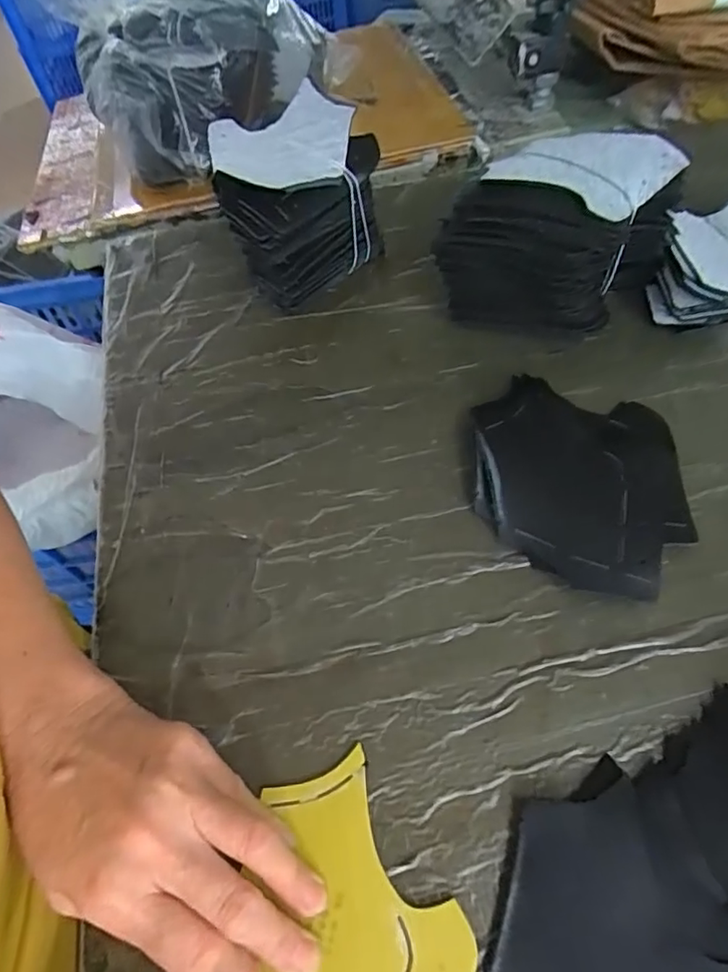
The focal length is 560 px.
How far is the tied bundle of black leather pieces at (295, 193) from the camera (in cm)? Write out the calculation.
Edges: (215, 121), (303, 303)
Real span ≈ 15.7 cm
Apparent span = sqrt((303 - 215)^2 + (303 - 121)^2) = 202 px
Distance from the camera = focal length * real span / apparent span = 560 * 15.7 / 202 = 43.5 cm
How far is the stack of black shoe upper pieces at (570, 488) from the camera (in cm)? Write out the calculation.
Edges: (472, 492), (685, 492)
Real span ≈ 13.1 cm
Apparent span = 685 - 472 = 213 px
Distance from the camera = focal length * real span / apparent span = 560 * 13.1 / 213 = 34.4 cm
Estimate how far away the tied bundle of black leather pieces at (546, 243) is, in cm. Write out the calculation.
Edges: (433, 241), (667, 241)
Real span ≈ 16.8 cm
Apparent span = 667 - 433 = 234 px
Distance from the camera = focal length * real span / apparent span = 560 * 16.8 / 234 = 40.2 cm
